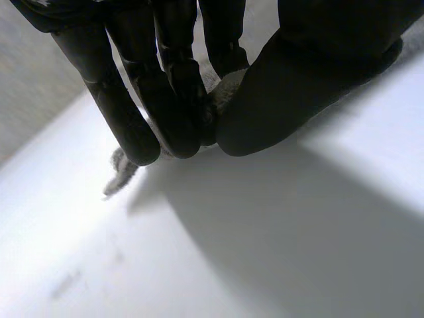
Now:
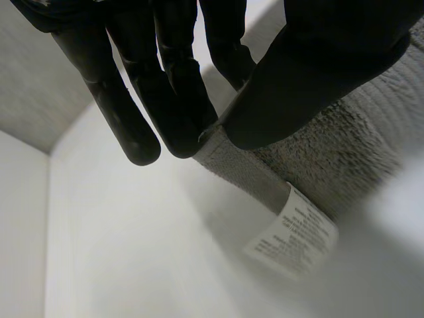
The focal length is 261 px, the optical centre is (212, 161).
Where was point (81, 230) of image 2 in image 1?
out of view
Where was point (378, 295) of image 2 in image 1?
out of view
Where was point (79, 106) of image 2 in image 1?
[22, 136]
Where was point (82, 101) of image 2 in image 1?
[26, 130]
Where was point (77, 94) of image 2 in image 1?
[21, 123]
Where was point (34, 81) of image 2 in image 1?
out of view
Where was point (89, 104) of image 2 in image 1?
[35, 134]
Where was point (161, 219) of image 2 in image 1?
[35, 275]
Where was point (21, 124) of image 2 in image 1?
out of view
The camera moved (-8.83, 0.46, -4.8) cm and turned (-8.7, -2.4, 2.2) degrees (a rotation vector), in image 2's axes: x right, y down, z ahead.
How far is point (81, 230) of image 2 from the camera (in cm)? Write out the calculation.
Match in image 1: out of view, so can't triangulate
Depth by eye ≈ 39.3 cm
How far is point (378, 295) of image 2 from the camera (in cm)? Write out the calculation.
Match in image 1: out of view, so can't triangulate
Depth by eye ≈ 16.4 cm
